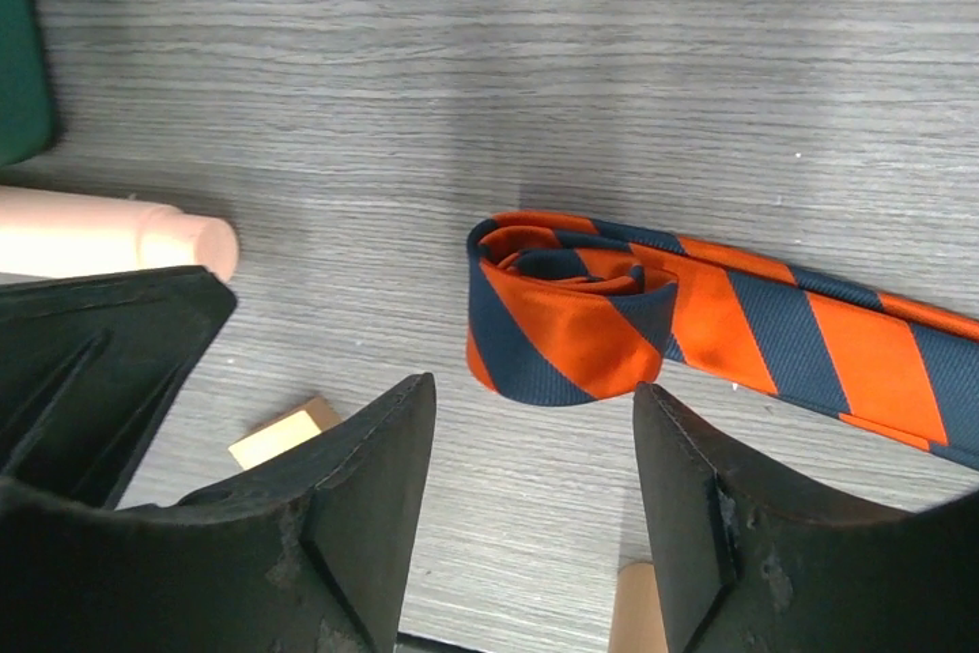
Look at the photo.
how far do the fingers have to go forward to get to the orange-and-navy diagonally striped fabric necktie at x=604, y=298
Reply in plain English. For the fingertips to be even with the orange-and-navy diagonally striped fabric necktie at x=604, y=298, the arm must advance 0.022 m.
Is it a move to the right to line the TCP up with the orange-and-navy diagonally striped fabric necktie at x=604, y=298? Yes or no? yes
